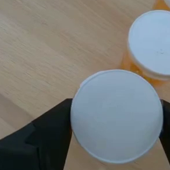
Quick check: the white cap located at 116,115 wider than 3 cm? Yes.
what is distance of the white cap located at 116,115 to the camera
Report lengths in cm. 8.9 cm.
